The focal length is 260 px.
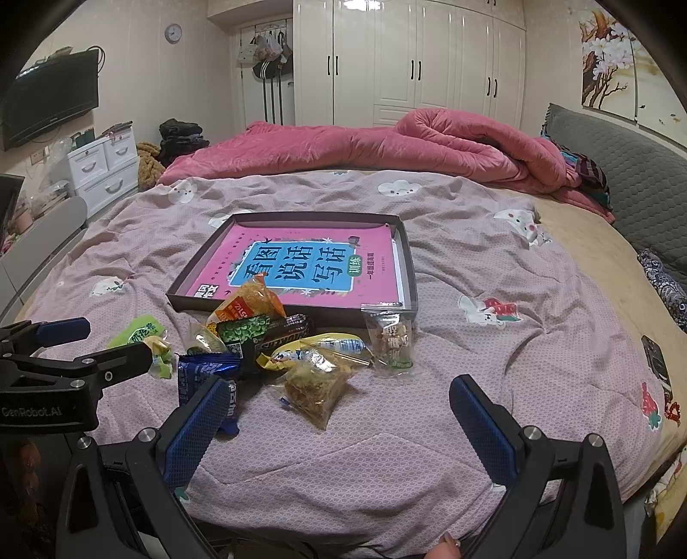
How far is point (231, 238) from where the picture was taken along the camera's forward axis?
0.43m

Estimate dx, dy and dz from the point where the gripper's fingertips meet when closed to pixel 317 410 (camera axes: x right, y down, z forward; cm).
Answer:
(-2.0, 5.2, 7.3)

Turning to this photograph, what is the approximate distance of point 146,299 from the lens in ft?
0.98

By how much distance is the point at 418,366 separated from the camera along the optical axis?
243 millimetres

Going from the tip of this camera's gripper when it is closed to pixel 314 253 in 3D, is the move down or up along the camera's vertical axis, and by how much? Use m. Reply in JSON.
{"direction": "up", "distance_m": 0.108}

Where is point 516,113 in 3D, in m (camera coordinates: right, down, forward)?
(1.851, -1.970, 1.772)

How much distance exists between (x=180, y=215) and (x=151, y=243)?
11.4cm

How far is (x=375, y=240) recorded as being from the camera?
41.3cm

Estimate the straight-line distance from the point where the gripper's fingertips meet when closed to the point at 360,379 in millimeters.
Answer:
115

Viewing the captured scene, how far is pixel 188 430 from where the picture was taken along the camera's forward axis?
2.70 inches

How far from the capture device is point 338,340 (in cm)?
24.8

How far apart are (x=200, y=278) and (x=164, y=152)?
188.1 cm

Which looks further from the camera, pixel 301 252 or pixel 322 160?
pixel 322 160

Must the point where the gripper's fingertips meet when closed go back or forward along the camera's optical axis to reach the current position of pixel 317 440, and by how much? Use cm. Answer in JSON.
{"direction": "forward", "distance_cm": 6.2}

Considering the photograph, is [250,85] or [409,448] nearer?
[409,448]

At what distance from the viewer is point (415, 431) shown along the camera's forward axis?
0.632 feet

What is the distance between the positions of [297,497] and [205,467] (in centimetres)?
8.5

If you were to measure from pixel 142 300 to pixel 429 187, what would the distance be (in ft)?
1.95

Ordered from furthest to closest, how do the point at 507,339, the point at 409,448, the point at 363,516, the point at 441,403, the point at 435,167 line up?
the point at 435,167 → the point at 507,339 → the point at 441,403 → the point at 409,448 → the point at 363,516

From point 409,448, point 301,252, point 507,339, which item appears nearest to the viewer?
point 409,448

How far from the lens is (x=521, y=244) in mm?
393

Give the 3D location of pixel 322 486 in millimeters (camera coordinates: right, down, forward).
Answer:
(-14, 141, 164)

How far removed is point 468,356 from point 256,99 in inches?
144.24

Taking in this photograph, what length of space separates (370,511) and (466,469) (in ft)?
0.28

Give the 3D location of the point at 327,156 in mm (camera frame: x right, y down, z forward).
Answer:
(-40, -456, 746)

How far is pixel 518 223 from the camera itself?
42.0cm

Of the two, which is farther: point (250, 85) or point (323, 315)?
point (250, 85)
